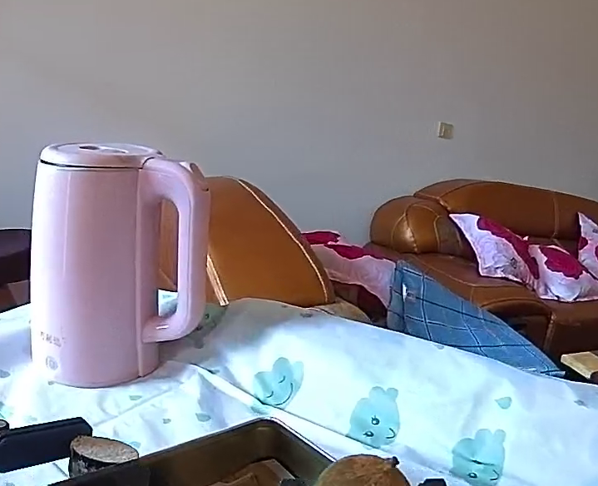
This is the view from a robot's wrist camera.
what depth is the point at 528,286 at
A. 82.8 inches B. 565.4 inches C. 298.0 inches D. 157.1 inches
A
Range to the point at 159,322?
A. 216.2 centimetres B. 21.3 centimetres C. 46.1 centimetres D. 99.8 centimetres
C
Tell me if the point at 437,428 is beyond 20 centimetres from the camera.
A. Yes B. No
A
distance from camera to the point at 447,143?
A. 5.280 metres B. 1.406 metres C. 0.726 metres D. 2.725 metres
D
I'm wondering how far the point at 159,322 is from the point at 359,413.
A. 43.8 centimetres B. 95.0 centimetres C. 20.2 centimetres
C
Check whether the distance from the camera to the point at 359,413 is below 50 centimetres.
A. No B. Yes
B
